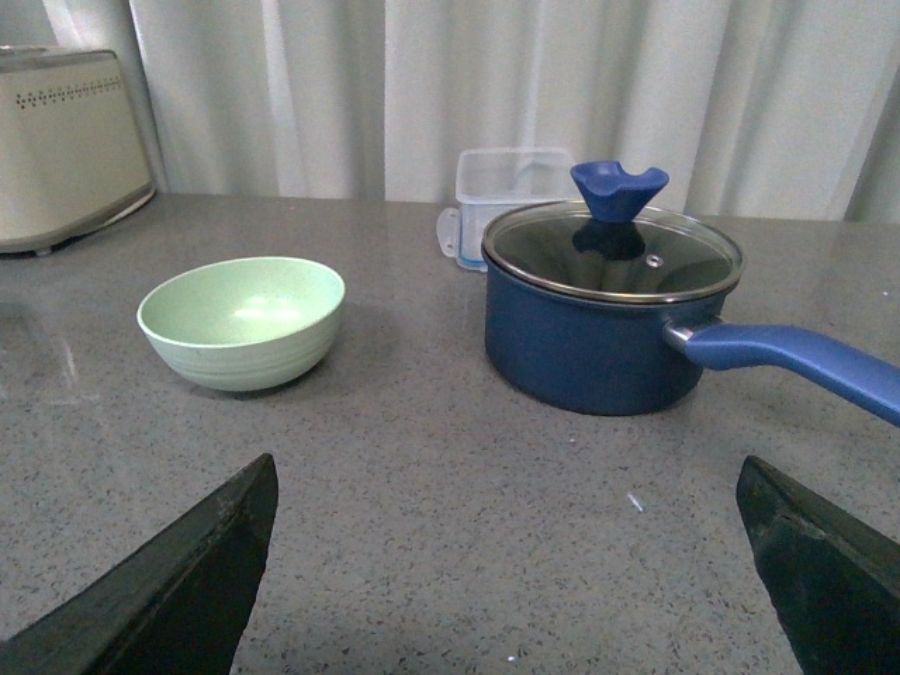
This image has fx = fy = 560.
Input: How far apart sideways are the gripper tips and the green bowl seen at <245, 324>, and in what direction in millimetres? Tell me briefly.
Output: 169 millimeters left, approximately.
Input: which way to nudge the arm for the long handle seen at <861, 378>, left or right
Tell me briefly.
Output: Right, I think.
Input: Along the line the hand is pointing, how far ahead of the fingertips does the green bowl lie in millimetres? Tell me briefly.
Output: Close to 308 millimeters.
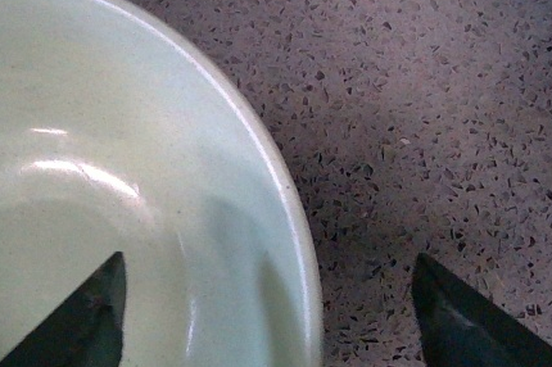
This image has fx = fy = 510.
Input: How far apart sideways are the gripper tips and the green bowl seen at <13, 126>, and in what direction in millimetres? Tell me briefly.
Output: 60 millimeters left, approximately.
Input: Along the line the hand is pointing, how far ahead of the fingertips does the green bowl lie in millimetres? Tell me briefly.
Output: Close to 40 millimeters.
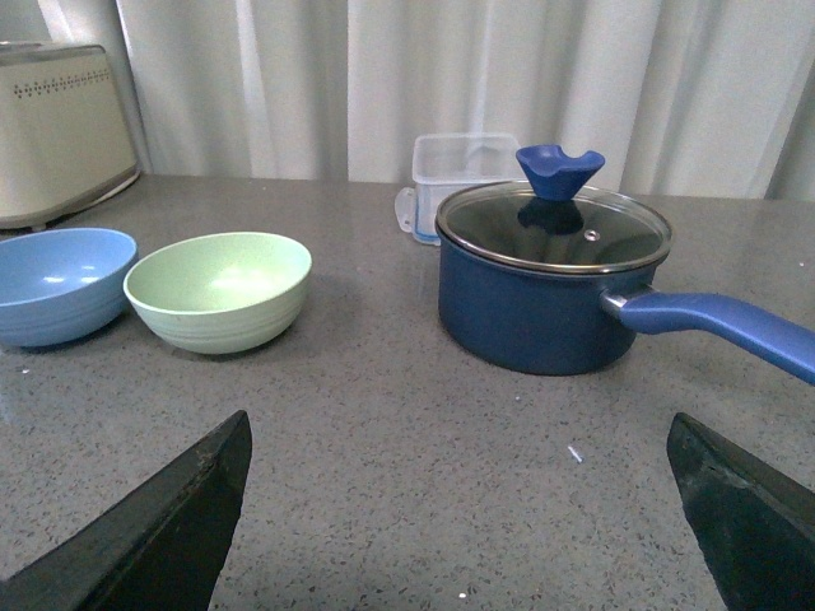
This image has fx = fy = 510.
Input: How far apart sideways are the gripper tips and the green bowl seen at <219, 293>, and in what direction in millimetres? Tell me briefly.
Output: 171 millimeters left, approximately.
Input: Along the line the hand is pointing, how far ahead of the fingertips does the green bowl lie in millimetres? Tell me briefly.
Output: Close to 307 millimeters.
